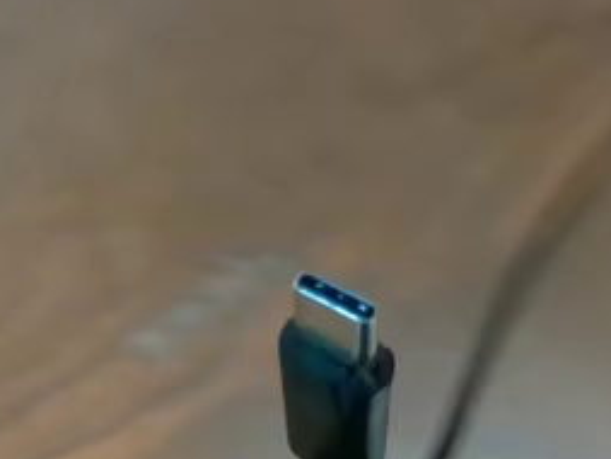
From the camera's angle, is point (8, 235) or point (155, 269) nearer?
point (155, 269)

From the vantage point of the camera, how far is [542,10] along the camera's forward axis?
28.9 cm

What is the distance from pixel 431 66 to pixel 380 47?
0.86 inches

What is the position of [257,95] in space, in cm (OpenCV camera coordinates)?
(-2.0, -5.4, 32.5)

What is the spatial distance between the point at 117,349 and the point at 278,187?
103 millimetres

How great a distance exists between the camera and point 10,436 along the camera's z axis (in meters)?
0.364

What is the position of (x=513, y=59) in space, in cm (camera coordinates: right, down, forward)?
(7.7, -6.3, 29.2)

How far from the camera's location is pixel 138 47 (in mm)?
343

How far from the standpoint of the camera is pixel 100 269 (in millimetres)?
348

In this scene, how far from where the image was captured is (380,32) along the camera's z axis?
0.309 m

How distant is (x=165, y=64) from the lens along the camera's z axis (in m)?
0.339

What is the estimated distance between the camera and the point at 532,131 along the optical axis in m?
0.290

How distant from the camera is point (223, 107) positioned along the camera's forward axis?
330mm

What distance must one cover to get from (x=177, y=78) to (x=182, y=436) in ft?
0.501

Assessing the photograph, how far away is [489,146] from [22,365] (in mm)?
231

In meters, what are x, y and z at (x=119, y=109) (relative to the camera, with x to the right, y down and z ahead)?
(-0.081, -0.052, 0.346)

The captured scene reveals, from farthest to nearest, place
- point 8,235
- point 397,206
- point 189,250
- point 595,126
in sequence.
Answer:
point 8,235 → point 189,250 → point 397,206 → point 595,126

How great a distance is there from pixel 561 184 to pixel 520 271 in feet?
0.115

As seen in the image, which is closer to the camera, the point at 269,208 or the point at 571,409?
the point at 571,409

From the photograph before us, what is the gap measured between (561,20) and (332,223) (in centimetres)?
11.4

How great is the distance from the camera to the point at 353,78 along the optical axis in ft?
1.023

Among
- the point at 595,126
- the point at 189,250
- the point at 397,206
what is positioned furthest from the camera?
the point at 189,250
